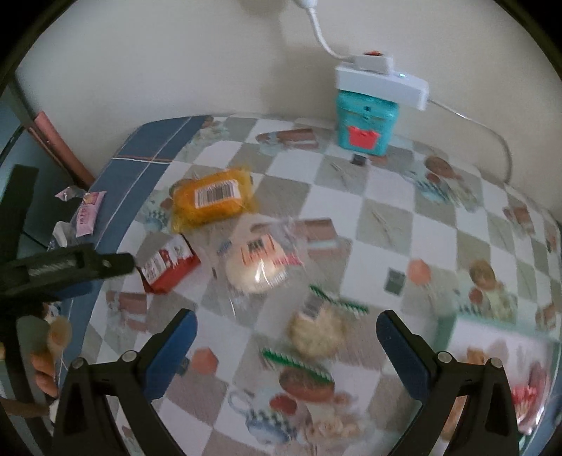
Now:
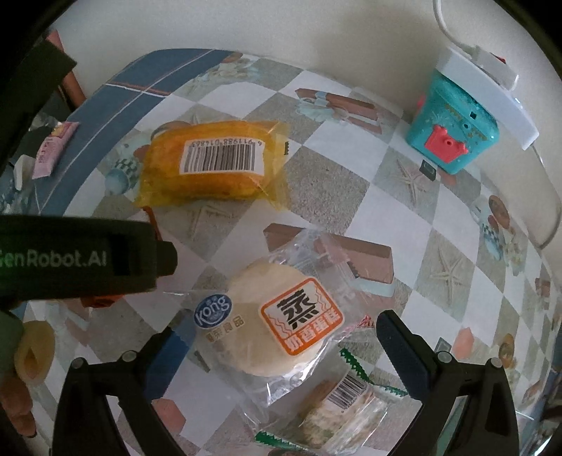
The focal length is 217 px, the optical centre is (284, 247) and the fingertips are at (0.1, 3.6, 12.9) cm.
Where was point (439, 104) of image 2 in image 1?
[343, 112]
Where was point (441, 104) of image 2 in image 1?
[344, 111]
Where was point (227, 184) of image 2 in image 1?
[223, 208]
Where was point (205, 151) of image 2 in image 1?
[206, 193]
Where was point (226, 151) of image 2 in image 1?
[217, 190]
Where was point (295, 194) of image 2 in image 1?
[264, 205]
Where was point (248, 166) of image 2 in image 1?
[231, 196]
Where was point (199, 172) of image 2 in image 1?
[206, 205]
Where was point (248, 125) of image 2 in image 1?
[226, 173]
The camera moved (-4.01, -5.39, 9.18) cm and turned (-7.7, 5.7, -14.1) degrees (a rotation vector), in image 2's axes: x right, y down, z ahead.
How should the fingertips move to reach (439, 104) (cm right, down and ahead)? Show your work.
Same point in image 1: (343, 112)
Lens distortion: too large to triangulate
Depth by eye ≈ 12.1 cm
Right of the camera ≈ 13.6 cm
Down from the camera ≈ -12.5 cm
Offset = (right, down, depth) - fingertips = (13.6, -12.5, 12.1) - (0.1, 3.6, 12.9) = (13.5, -16.1, -0.8) cm
Would the fingertips close on that exact spot? no
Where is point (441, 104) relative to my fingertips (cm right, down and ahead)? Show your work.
Same point in image 1: (344, 111)
Lens distortion: too large to triangulate
Depth by eye ≈ 12.0 cm
Right of the camera ≈ 13.7 cm
Down from the camera ≈ -12.5 cm
Offset = (right, down, depth) - fingertips = (13.7, -12.5, 12.0) - (0.1, 3.6, 12.9) = (13.6, -16.1, -0.9) cm
Would the fingertips close on that exact spot? no
